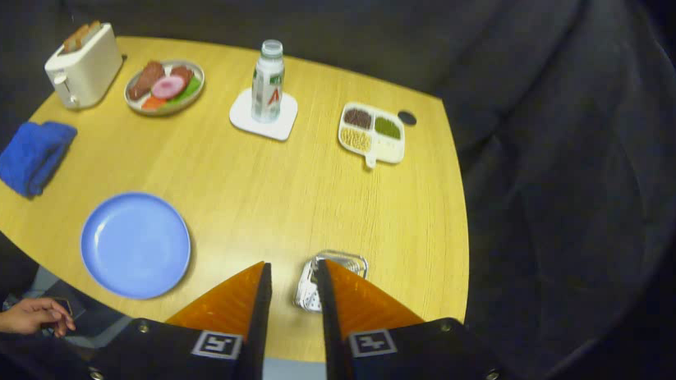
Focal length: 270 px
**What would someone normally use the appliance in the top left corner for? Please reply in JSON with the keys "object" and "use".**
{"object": "toaster", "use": "browning slices of bread"}

**I'd like the distance from the camera to the white coaster at <264, 117>. I need it in cm.**
It's about 51.0 centimetres away.

**Does the bottle at <268, 82> sit beyond the 21 centimetres mark from the camera? Reply YES or NO.**
YES

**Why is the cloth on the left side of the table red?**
It's blue, not red.

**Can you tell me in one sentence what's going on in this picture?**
A gripper with orange and black fingers reaches over a light wooden table set with assorted food, dishes and household items, while someone's hand shows at the lower left.

